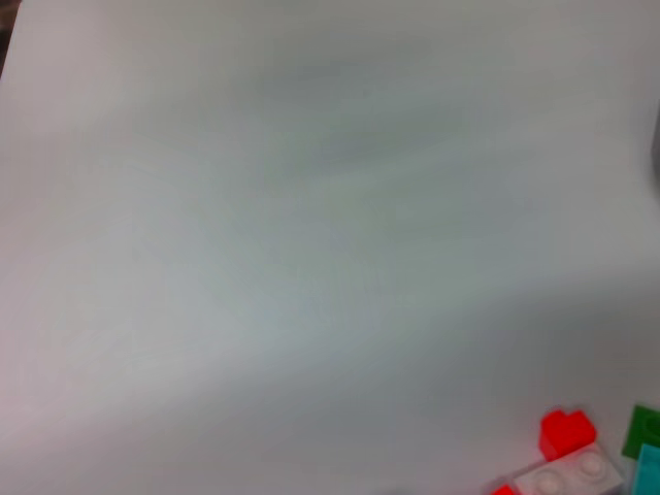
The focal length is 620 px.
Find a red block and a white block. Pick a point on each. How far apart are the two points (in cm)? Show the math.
Red block: at (566, 431), depth ~ 21.4 cm
White block: at (569, 475), depth ~ 21.1 cm
Gap in the image plane ~ 1.4 cm
Depth gap = 21.4 - 21.1 = 0.3 cm
Total distance = sqrt(gap in the image plane**2 + depth gap**2) = sqrt(1.4**2 + 0.3**2) = 1.4 cm
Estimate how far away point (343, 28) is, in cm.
44.8
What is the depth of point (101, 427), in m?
0.267
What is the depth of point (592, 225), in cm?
28.7
